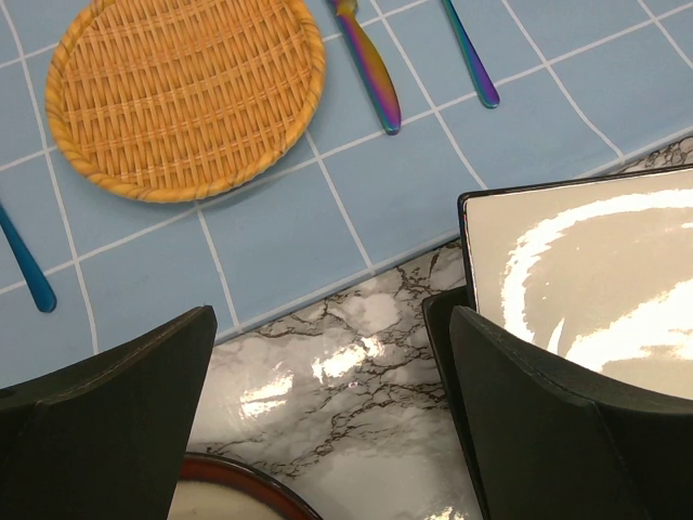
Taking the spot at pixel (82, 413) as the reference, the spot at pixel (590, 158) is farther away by 17.9 cm.
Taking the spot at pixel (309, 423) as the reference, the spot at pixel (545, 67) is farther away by 4.6 cm.
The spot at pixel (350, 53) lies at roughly 28.8 cm from the camera.
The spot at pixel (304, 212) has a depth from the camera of 26.0 cm.
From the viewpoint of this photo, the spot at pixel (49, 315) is 25.2 cm away.
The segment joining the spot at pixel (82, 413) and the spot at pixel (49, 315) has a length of 21.8 cm.
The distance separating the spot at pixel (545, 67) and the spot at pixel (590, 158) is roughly 7.1 cm.
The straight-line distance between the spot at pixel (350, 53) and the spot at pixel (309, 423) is 23.8 cm.
